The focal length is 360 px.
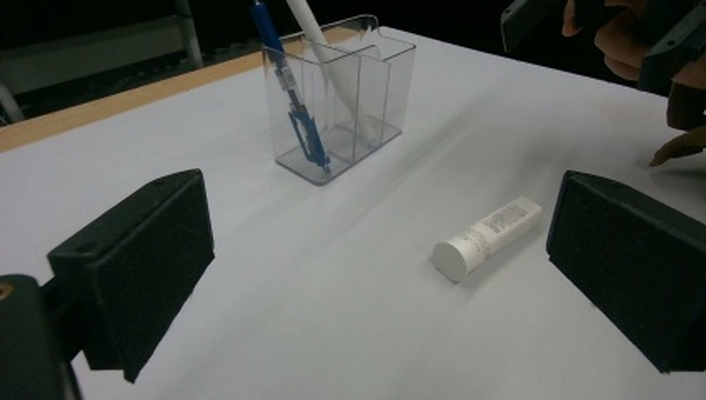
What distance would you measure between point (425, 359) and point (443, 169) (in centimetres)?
18.0

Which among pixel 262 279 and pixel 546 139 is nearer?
pixel 262 279

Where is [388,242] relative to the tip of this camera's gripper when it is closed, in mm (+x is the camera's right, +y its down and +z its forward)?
(15, 28, 143)

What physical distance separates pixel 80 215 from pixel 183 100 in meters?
0.191

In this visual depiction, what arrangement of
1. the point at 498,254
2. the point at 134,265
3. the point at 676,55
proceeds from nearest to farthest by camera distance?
1. the point at 134,265
2. the point at 676,55
3. the point at 498,254

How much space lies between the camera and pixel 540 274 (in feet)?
0.779

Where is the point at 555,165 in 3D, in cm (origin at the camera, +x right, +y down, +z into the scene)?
(18.9, -3.2, 33.7)

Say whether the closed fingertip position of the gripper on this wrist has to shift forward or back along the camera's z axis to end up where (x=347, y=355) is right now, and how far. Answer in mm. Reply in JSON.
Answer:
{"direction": "forward", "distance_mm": 81}

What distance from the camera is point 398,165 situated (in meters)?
0.328

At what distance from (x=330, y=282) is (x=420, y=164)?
15.3cm

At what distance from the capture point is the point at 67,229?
0.254 m

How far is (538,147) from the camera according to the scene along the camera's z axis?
14.16 inches

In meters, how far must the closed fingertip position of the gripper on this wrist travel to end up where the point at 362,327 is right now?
0.117

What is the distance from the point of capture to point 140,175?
305 millimetres

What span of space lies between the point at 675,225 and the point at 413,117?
0.353 meters

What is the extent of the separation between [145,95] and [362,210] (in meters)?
0.354

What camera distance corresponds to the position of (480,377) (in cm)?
18.5

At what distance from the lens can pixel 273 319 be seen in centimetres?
20.7

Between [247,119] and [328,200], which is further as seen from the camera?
[247,119]

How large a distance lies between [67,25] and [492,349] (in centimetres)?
204.6

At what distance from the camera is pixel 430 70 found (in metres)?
0.508

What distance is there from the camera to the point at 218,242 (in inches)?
9.87

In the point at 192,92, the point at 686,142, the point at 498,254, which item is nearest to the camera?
the point at 498,254

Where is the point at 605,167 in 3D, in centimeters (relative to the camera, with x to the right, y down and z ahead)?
(23.7, -3.1, 33.8)

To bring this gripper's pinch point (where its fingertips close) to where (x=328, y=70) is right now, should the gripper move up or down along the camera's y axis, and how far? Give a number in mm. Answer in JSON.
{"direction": "up", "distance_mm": 88}

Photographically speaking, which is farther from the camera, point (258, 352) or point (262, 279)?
point (262, 279)

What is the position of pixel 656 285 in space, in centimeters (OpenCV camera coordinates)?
(5.2, 1.5, 6.2)
